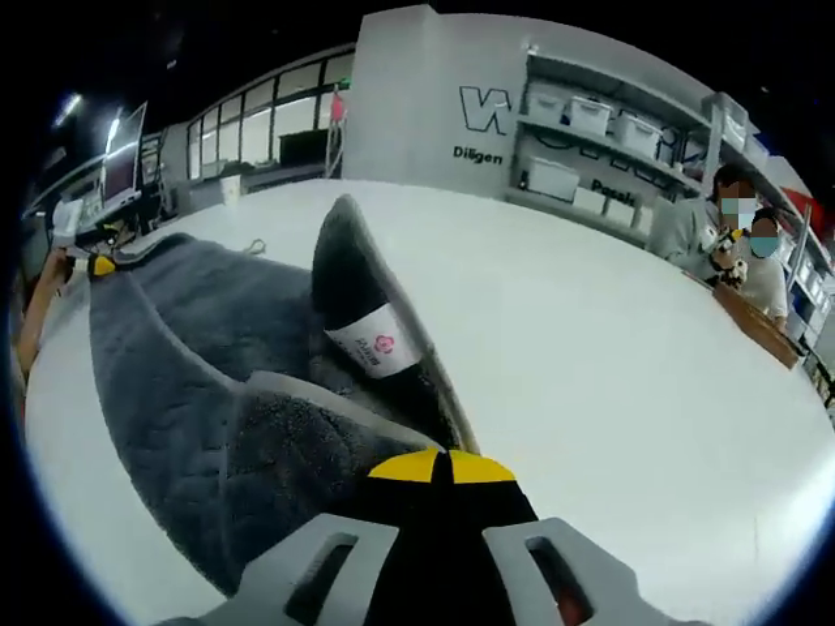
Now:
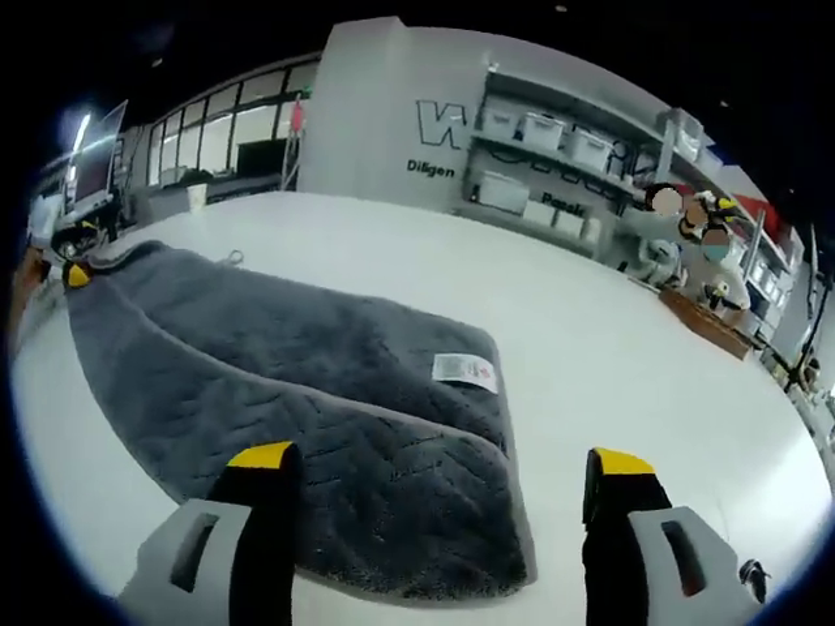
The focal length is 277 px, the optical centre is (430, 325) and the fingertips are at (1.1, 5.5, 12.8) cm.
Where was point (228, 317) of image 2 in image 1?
[232, 309]
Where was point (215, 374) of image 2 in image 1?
[201, 374]
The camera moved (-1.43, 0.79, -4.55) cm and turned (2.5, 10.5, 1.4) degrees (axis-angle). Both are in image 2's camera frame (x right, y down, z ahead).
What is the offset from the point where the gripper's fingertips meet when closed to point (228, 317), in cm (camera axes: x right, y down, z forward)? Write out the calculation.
Match in image 1: (232, 309)
Lens distortion: noticeable, but triangulation still works here
With the camera's turn undone = (232, 309) rotated by (-2.5, -10.5, -1.4) degrees = (143, 326)
Disparity in x = 143 - 228 = -85 px
Pixels from centre = 143 - 430 = -287 px
Depth = (focal length · move right - pixels from centre · move ahead) / disparity = (277 · (-1.43) - (-287) · (-4.55)) / (-85) = (-396.11 - 1305.85) / (-85) = -1701.96 / (-85) = 20.0 cm
Right of the camera ≈ -18.1 cm
Down from the camera ≈ -0.7 cm
Offset = (right, down, depth) - fingertips = (-18.1, -0.7, 20.0) - (1.1, 5.5, 12.8) = (-19.2, -6.2, 7.2) cm
Between the fingers? no
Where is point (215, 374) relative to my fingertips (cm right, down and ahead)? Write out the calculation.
Match in image 1: (201, 374)
Lens distortion: too large to triangulate
Estimated depth ≈ 14.3 cm
Right of the camera ≈ -14.5 cm
Down from the camera ≈ 3.4 cm
Offset = (right, down, depth) - fingertips = (-14.5, 3.4, 14.3) - (1.1, 5.5, 12.8) = (-15.6, -2.1, 1.5) cm
Between the fingers? no
